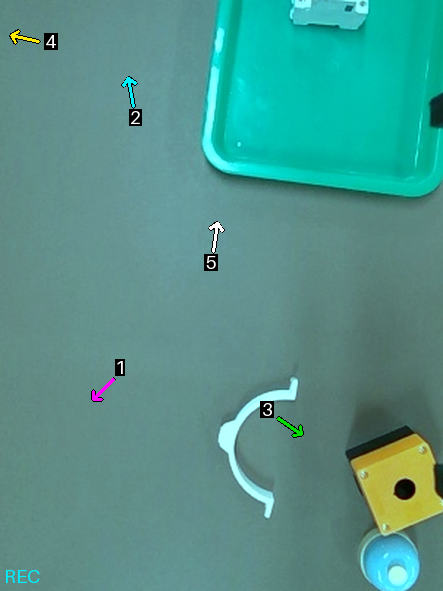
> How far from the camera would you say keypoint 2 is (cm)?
roughly 61.6 cm
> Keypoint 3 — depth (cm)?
roughly 63.6 cm
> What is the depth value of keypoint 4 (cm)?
roughly 61.4 cm
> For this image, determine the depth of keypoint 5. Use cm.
roughly 62.4 cm
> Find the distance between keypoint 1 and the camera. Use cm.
roughly 63.7 cm
